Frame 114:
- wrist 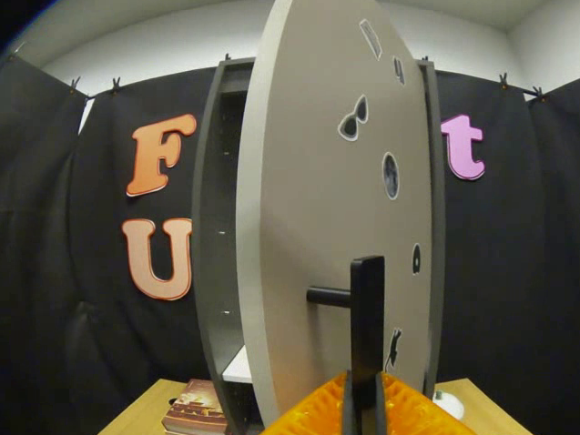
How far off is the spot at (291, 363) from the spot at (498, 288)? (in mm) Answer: Around 1017 millimeters
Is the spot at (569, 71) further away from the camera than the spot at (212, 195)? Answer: Yes
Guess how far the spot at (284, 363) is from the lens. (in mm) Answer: Around 130 millimeters
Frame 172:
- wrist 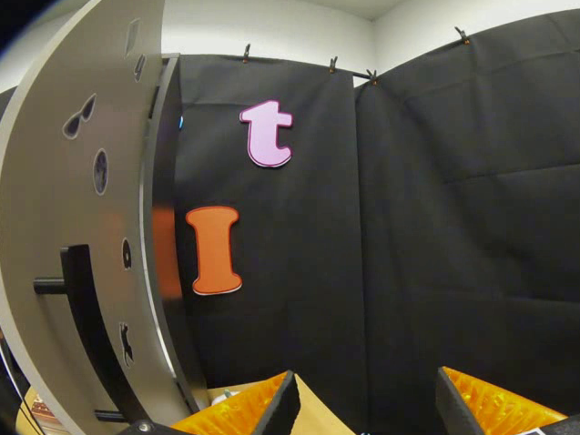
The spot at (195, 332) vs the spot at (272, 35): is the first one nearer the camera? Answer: Yes
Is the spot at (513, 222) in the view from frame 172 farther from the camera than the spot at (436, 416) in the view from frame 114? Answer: Yes
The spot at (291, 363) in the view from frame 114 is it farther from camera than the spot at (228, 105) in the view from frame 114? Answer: No
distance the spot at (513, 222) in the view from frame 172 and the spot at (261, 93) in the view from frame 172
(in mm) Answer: Around 959 millimeters
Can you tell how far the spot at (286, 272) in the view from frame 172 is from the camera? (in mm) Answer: Around 993 millimeters
